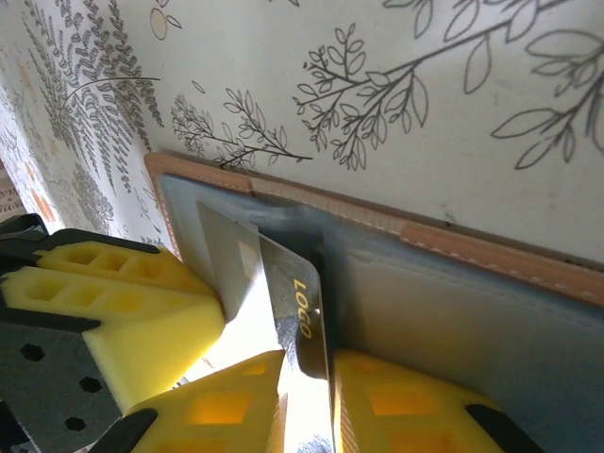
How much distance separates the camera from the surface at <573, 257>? The depth is 2.1 inches.
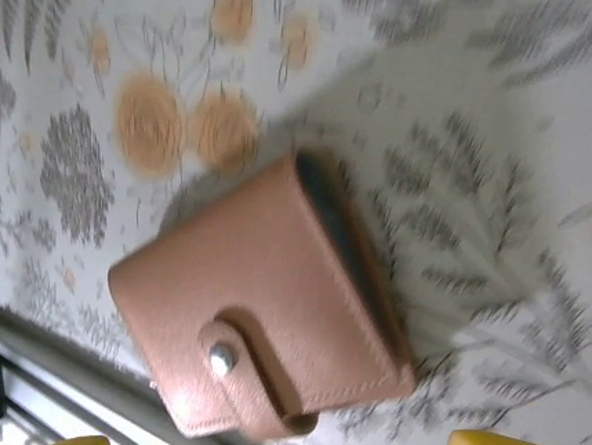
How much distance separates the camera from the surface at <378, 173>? The depth is 6.1 inches.
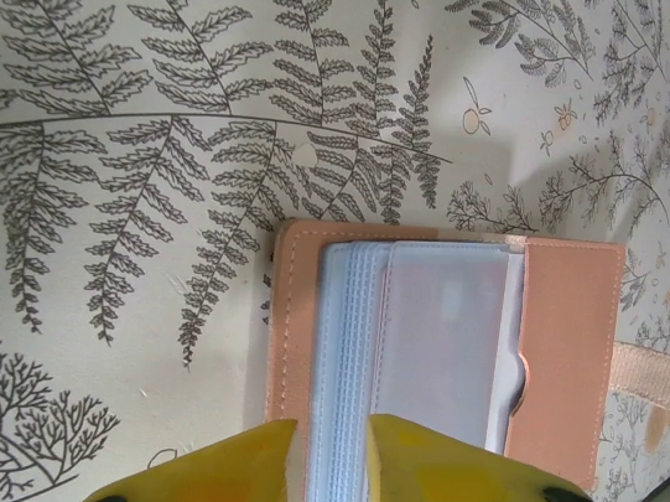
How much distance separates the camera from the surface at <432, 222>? The depth is 6.0 inches.
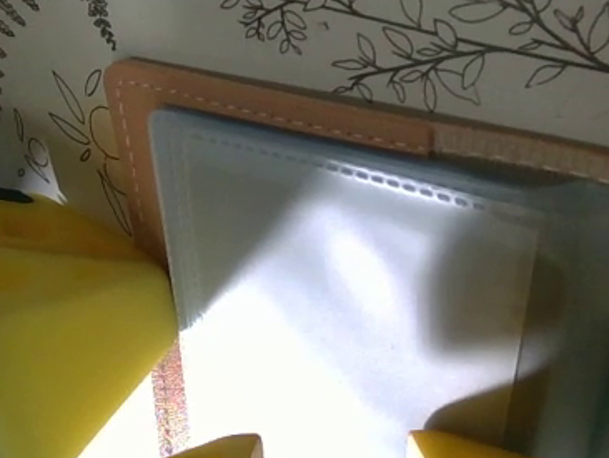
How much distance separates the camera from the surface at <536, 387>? The depth is 3.2 inches.
